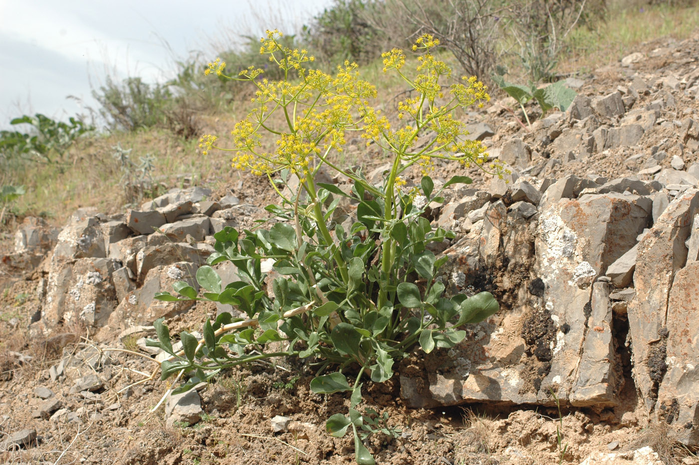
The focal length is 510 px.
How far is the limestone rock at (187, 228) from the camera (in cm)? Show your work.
Endpoints: (160, 230), (210, 221)
True span ≈ 38.0 cm
Span in the image = √((210 - 160)² + (230 - 221)²) = 51 px
Depth = focal length × true span / span in the image = 510 × 38.0 / 51 = 380.0 cm
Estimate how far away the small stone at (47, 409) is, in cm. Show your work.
Endpoints: (34, 418), (57, 399)
True span ≈ 16.6 cm
Span in the image = √((57 - 34)² + (418 - 399)²) = 30 px
Depth = focal length × true span / span in the image = 510 × 16.6 / 30 = 282.2 cm
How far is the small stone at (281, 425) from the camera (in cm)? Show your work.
Endpoints: (270, 420), (290, 420)
True span ≈ 9.8 cm
Span in the image = 290 - 270 = 20 px
Depth = focal length × true span / span in the image = 510 × 9.8 / 20 = 249.9 cm
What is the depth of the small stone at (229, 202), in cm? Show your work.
Endpoints: (220, 206), (238, 198)
True span ≈ 16.5 cm
Span in the image = √((238 - 220)² + (206 - 198)²) = 20 px
Depth = focal length × true span / span in the image = 510 × 16.5 / 20 = 420.8 cm
